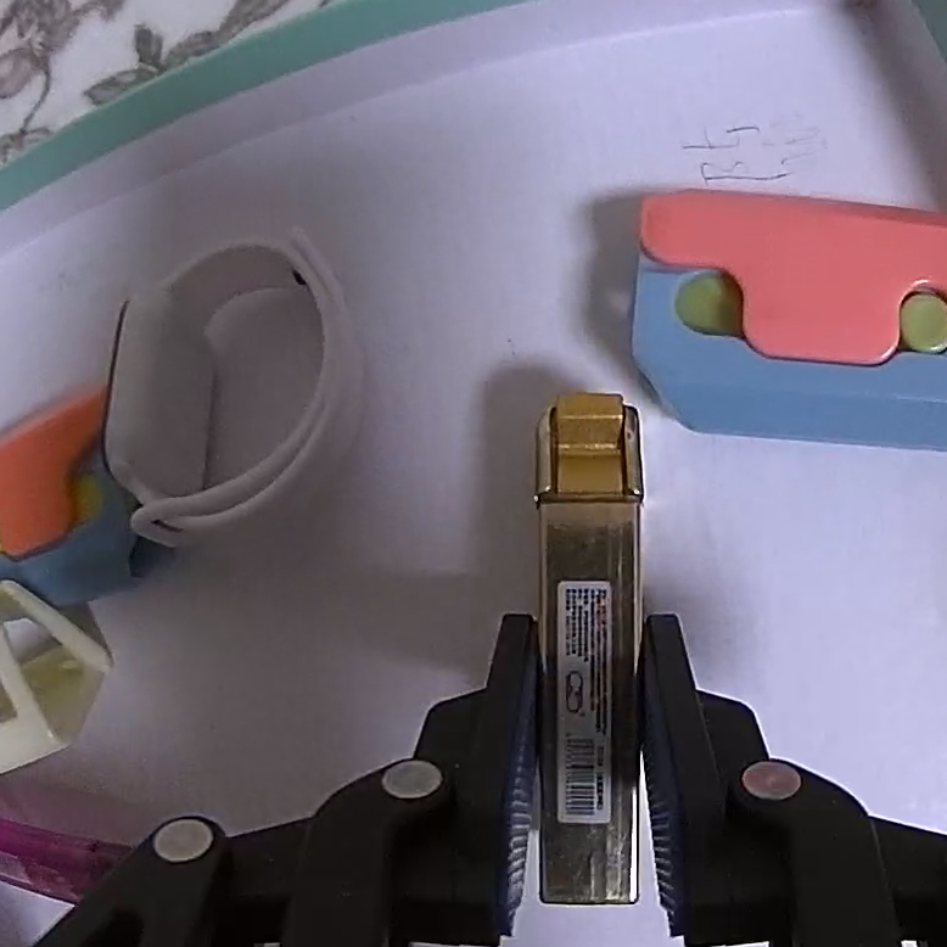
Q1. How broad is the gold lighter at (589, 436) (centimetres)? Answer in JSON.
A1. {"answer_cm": 1.4}

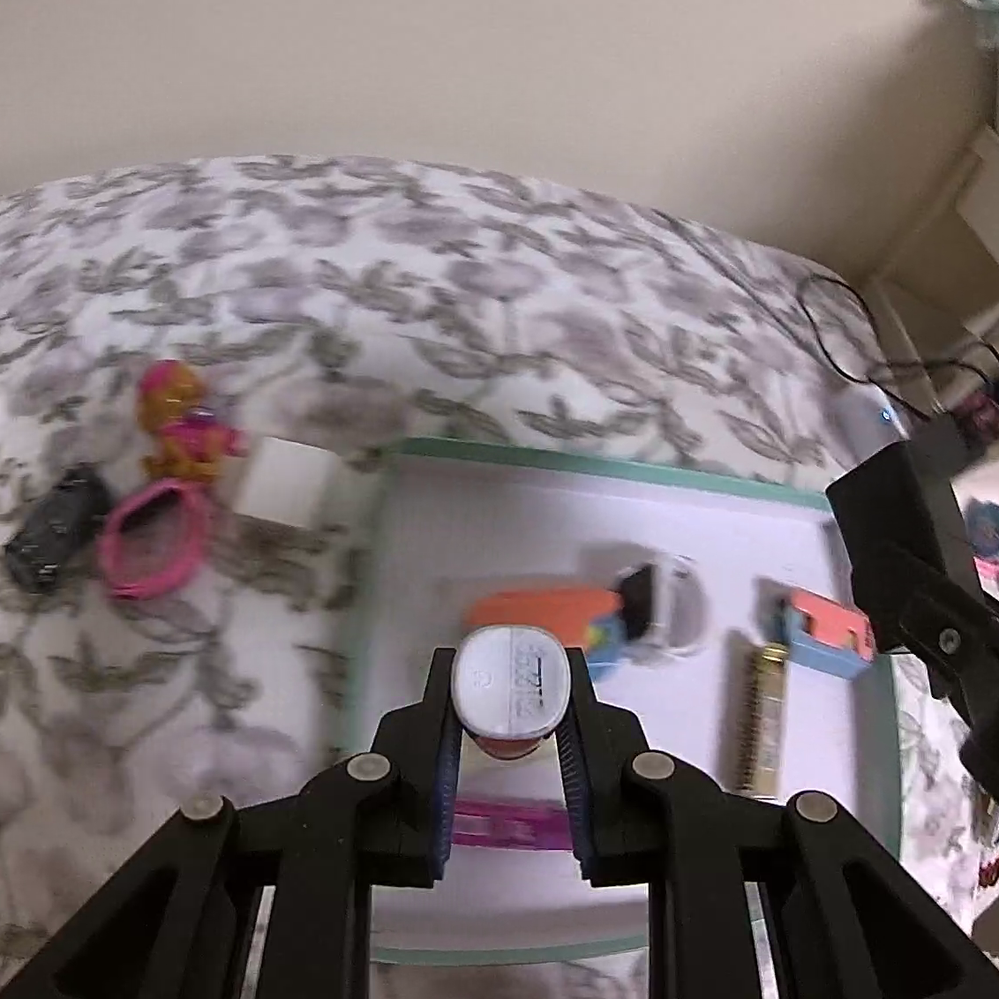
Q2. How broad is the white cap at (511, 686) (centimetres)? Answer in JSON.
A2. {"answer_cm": 2.2}

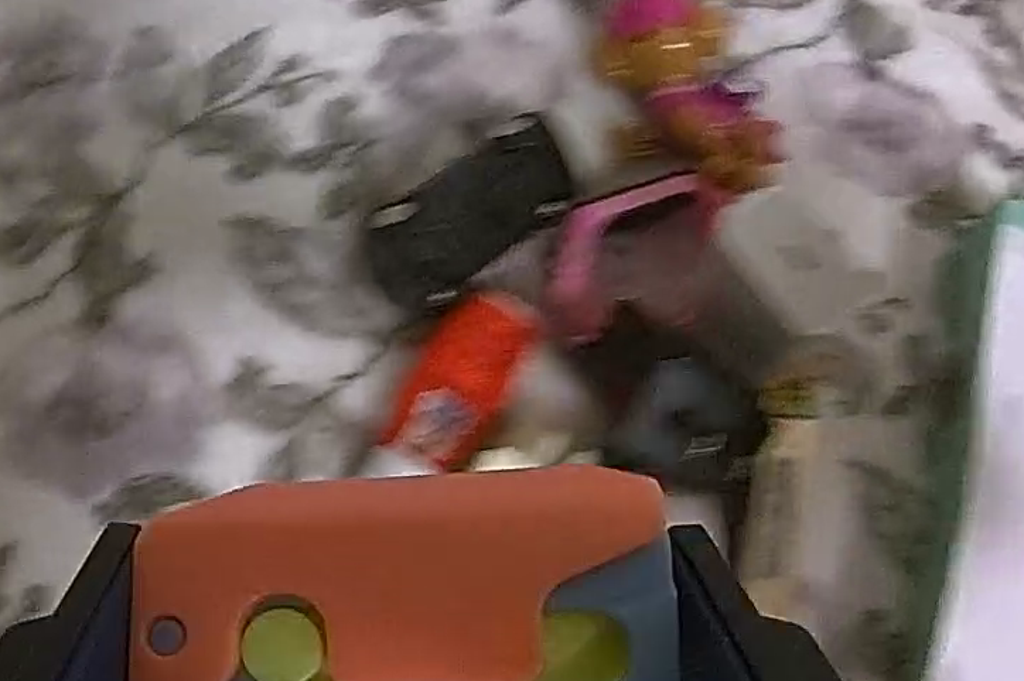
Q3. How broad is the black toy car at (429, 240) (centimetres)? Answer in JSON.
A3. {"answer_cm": 3.2}

